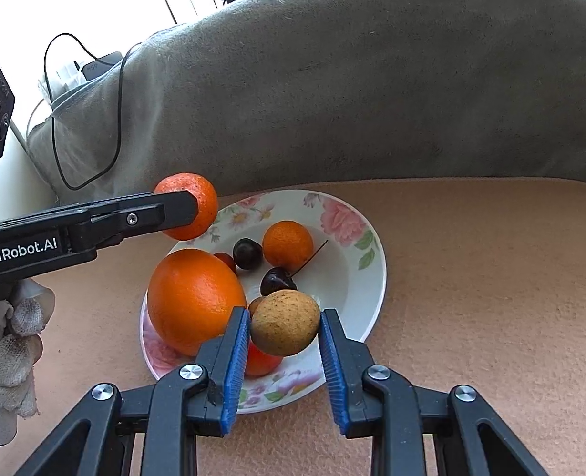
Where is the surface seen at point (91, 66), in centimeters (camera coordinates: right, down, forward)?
(-27.9, -24.3, 28.8)

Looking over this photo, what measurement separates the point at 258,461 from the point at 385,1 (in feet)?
0.941

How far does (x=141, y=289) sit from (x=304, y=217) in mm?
176

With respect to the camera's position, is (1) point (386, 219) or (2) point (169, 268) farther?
(1) point (386, 219)

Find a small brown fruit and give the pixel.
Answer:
(284, 329)

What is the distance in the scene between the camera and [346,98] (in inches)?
7.62

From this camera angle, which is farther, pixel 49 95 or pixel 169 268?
pixel 49 95

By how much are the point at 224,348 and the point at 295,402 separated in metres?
0.093

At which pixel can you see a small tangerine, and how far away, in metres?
(288, 243), 0.201 metres

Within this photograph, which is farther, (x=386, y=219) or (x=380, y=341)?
(x=386, y=219)

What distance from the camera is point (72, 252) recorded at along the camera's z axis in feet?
0.265

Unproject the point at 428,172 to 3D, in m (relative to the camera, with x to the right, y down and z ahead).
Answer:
(0.115, -0.056, 0.227)

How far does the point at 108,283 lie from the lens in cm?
28.9

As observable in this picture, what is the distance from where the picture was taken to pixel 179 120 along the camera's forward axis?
22.5 centimetres

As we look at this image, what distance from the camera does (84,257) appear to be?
0.279ft

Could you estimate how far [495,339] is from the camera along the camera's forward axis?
13.7 cm

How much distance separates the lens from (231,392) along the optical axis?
0.071 meters

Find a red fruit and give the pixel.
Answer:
(262, 361)

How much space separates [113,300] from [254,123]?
229 mm

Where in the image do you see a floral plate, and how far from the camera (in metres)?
[367,270], 0.174 metres

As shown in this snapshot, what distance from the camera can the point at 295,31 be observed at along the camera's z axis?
16.4cm
